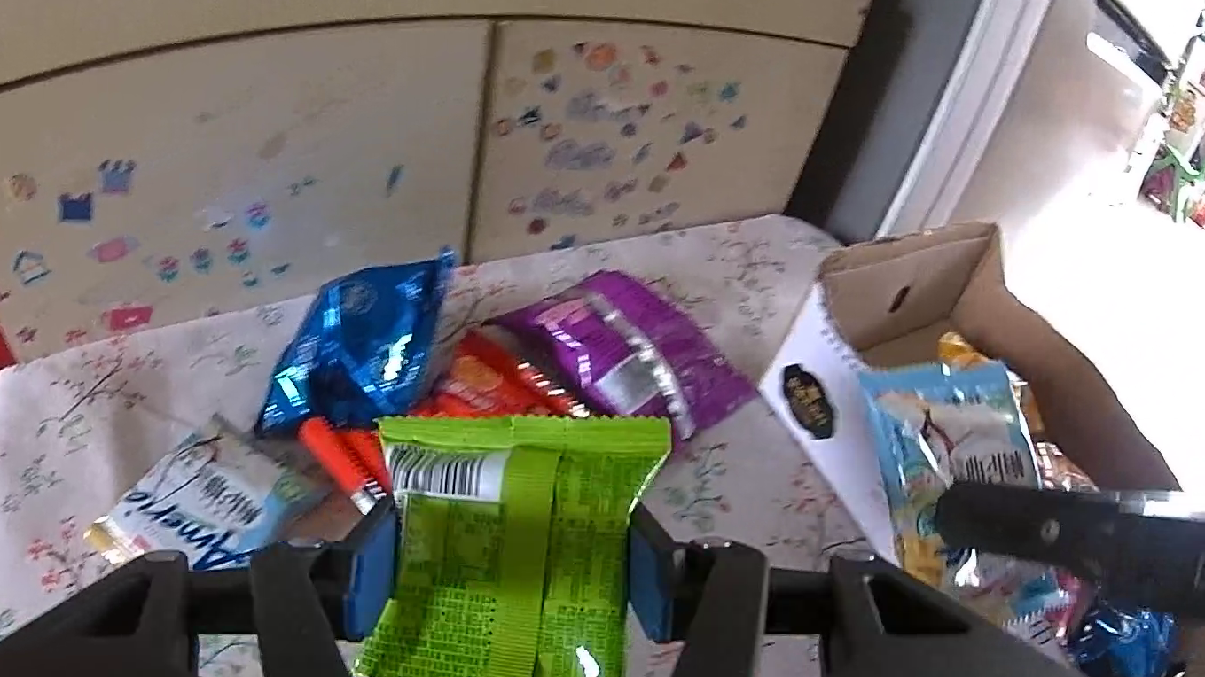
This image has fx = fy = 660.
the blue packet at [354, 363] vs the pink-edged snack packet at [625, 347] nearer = blue packet
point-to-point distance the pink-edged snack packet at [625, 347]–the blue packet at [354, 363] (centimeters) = 12.2
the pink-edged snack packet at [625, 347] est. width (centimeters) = 9.7
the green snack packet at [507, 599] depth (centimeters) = 12.9
